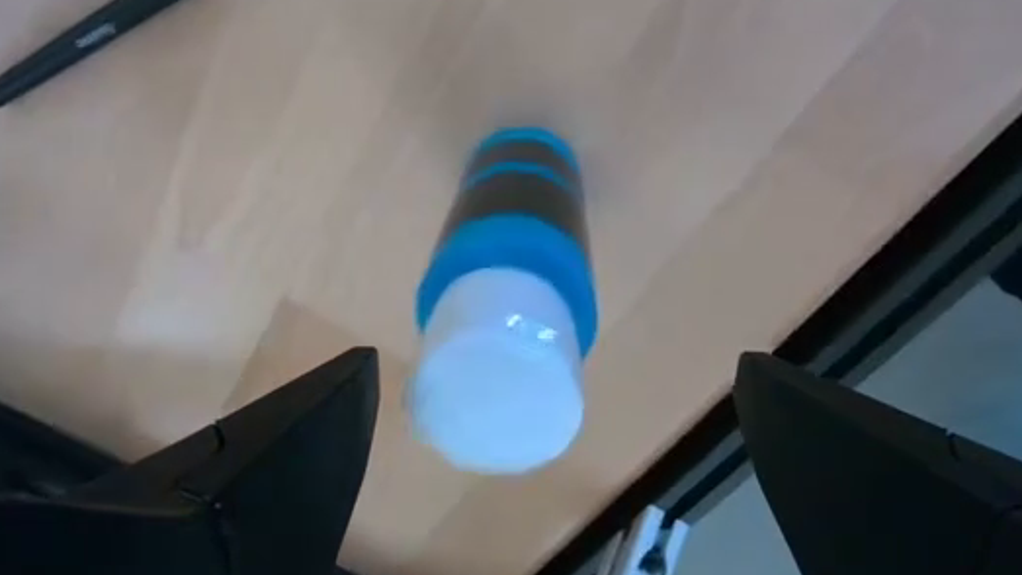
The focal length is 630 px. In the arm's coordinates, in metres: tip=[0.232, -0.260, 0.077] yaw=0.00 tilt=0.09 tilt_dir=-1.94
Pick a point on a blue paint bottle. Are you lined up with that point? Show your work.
Blue paint bottle: at (507, 290)
Spot straight below the gripper: (554, 376)
Gap right in the image ~ -0.009 m
Gap up in the image ~ 0.018 m
Image right, in the arm's axes = (cos(yaw), sin(yaw)) = (cos(0.00), sin(0.00)) = (1.000, 0.000)
Image up, in the arm's axes = (-sin(yaw), cos(yaw)) = (0.000, 1.000)
Move = gap right * image right + gap up * image up = -0.009 * (1.000, 0.000) + 0.018 * (0.000, 1.000) = (-0.009, 0.018) m
Target = tip + move = (0.232, -0.260) + (-0.009, 0.018) = (0.223, -0.242) m
Distance to move = sqrt((-0.009)**2 + 0.018**2) = 0.02012 m
Lined up (within 0.02 m)? 0.02012 >= 0.02, so no
